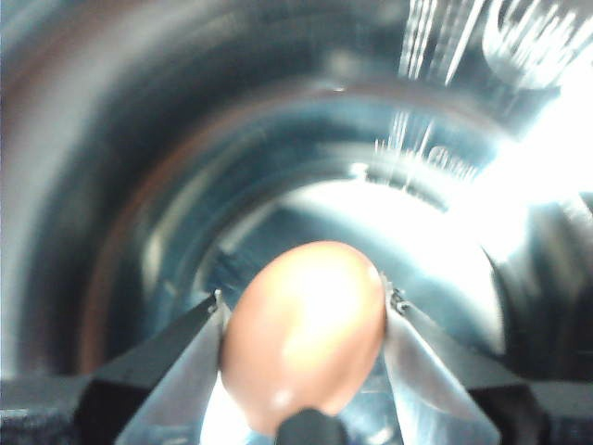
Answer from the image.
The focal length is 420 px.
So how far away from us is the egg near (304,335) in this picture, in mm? 106 mm
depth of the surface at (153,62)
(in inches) 5.0 in
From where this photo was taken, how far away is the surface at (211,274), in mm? 187 mm
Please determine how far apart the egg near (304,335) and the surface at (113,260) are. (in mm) 84 mm
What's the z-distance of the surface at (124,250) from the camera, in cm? 15.5 cm
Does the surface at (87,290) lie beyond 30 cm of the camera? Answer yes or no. no
